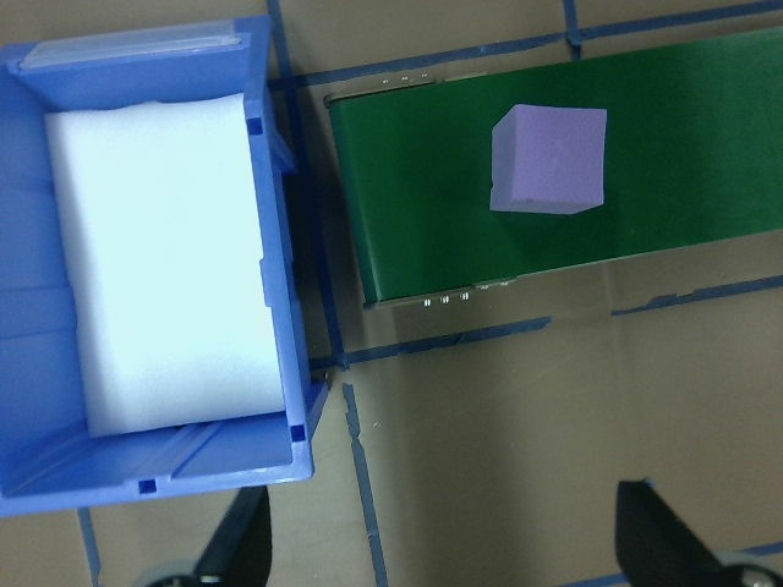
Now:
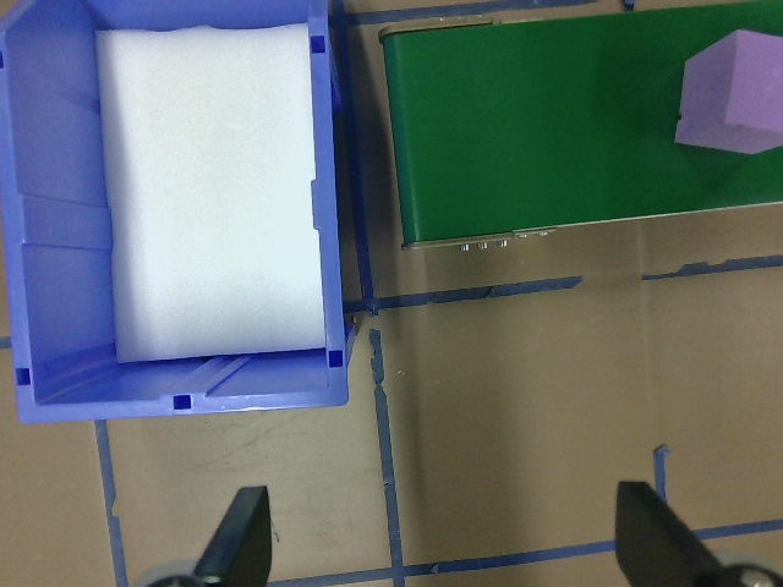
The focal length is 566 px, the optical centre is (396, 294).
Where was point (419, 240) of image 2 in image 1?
[380, 299]
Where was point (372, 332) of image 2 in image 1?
[345, 386]
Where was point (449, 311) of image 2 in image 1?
[420, 360]
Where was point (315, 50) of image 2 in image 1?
[252, 132]
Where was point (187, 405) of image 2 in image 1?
[153, 489]
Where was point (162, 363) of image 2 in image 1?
[134, 436]
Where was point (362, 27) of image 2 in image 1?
[311, 88]
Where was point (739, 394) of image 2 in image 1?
[718, 422]
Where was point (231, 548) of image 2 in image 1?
on the gripper
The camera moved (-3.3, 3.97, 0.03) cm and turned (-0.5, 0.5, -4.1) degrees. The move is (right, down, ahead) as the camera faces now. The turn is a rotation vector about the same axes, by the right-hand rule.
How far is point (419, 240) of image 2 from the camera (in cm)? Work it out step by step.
Match in image 1: (380, 299)
Lens distortion: small
With the camera's turn undone = (380, 299) rotated by (0.5, -0.5, 4.1) degrees = (375, 293)
Disparity in y = 293 - 240 = 53 px
Pixels from centre = 293 - 294 = -1 px
Depth = (focal length · move down - pixels from centre · move ahead) / disparity = (566 · 3.97 - (-1) · 0.03) / 53 = (2247.02 - (-0.03)) / 53 = 2247.05 / 53 = 42.4 cm
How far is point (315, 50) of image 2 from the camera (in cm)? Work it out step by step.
Match in image 1: (252, 132)
Lens distortion: small
With the camera's turn undone = (252, 132) rotated by (0.5, -0.5, 4.1) degrees = (259, 116)
Disparity in y = 116 - 50 = 66 px
Pixels from centre = 116 - 294 = -178 px
Depth = (focal length · move down - pixels from centre · move ahead) / disparity = (566 · 3.97 - (-178) · 0.03) / 66 = (2247.02 - (-5.34)) / 66 = 2252.36 / 66 = 34.1 cm
